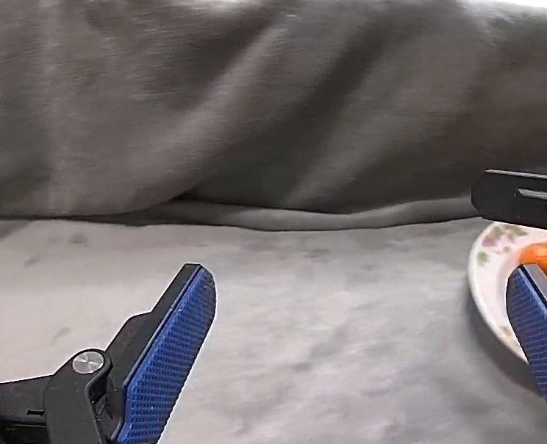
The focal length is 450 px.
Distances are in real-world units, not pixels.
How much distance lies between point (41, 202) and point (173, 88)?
0.506 ft

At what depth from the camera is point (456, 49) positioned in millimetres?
285

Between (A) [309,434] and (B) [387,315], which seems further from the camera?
(B) [387,315]

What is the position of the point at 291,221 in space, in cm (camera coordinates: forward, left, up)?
(36.7, -1.4, 0.1)

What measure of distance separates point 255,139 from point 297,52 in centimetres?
6.9

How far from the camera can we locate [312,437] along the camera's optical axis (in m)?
0.226

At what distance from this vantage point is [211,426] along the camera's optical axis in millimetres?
229

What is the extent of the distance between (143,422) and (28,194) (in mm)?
312

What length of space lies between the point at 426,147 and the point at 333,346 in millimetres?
169

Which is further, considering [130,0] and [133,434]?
[130,0]

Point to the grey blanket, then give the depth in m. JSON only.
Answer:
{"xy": [295, 358], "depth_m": 0.267}

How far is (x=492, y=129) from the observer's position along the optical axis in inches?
12.89

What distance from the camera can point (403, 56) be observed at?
0.296 m

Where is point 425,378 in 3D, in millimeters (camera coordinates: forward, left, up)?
(252, -87, -98)

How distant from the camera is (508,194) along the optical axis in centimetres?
14.6

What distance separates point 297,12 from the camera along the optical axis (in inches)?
10.65

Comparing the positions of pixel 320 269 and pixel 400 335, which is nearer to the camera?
pixel 400 335

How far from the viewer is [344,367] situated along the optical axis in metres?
0.262
